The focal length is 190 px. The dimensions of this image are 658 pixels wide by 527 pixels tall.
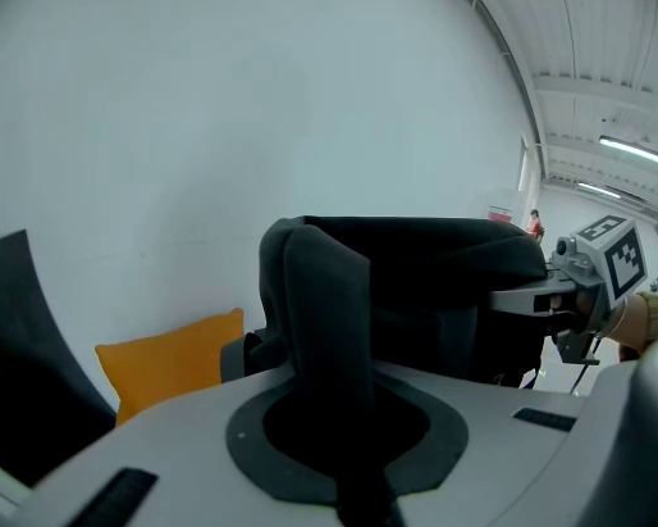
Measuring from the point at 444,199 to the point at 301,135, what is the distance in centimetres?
78.8

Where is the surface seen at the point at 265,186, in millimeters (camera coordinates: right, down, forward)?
(-160, -193, 456)

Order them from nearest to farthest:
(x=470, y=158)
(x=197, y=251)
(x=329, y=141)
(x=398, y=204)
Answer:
1. (x=197, y=251)
2. (x=329, y=141)
3. (x=398, y=204)
4. (x=470, y=158)

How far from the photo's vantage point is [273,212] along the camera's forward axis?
19.30 inches

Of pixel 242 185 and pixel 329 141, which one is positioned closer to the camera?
pixel 242 185

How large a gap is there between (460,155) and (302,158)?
0.908 m

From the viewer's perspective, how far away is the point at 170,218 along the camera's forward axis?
0.366 m

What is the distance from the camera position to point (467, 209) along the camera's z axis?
104.7cm

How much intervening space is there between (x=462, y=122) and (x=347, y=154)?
824 millimetres

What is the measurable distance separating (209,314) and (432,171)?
1004mm

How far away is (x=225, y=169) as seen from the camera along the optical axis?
0.395 m

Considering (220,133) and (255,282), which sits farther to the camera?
(255,282)

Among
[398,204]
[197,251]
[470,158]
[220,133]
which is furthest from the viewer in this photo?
[470,158]

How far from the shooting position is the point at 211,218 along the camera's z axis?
416 millimetres

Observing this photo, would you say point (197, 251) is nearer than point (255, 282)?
Yes

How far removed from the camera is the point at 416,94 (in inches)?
22.36

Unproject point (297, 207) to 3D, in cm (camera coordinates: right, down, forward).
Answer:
(-8.7, -15.6, 51.8)

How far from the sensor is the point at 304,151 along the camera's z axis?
18.51 inches

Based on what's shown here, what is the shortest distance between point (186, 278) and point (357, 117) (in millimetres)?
661

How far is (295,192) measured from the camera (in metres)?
0.500

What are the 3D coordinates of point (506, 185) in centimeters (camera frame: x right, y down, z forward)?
(174.7, -77.9, 141.2)

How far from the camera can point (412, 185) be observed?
71.7 centimetres

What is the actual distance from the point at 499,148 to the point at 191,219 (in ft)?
6.780
